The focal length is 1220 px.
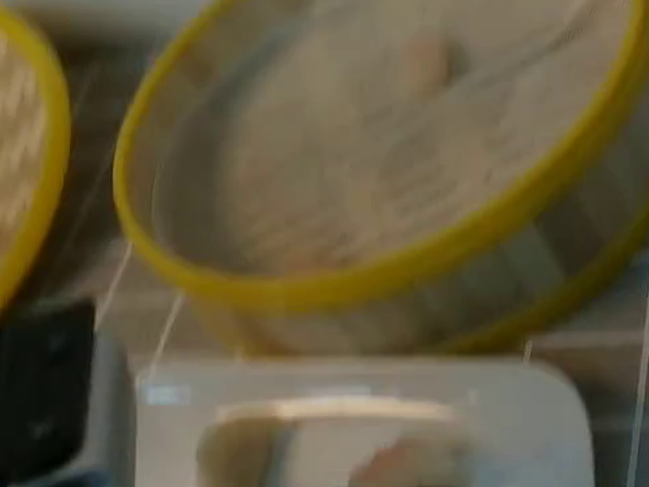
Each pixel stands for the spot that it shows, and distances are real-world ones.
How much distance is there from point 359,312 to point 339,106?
161 millimetres

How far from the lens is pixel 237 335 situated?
527 mm

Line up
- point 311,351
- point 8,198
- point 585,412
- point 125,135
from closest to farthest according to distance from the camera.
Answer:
point 585,412, point 311,351, point 125,135, point 8,198

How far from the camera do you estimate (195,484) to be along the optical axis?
51.8 centimetres

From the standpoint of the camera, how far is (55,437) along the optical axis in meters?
0.32

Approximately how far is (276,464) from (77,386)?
7.08 inches

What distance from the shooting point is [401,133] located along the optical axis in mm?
556

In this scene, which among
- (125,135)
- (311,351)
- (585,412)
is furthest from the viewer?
(125,135)

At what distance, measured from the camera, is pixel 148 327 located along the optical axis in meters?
0.61

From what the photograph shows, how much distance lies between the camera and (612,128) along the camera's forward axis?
44.8 centimetres

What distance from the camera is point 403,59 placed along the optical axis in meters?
0.59

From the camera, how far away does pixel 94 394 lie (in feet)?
1.09

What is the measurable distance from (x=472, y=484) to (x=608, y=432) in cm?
5.3

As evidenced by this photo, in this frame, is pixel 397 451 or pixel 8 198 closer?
pixel 397 451

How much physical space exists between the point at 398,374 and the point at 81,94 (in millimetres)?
386

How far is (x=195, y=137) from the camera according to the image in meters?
0.61

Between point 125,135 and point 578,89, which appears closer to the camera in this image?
point 578,89

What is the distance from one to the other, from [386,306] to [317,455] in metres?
0.08

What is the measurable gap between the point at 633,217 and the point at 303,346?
14.1 centimetres

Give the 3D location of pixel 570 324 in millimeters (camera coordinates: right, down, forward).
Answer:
(98, 32, 481)

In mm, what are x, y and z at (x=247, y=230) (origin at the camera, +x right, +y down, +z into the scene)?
(-36, -6, 570)

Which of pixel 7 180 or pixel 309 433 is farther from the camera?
pixel 7 180

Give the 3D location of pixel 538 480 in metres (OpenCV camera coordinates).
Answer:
(0.076, 0.084, 0.429)
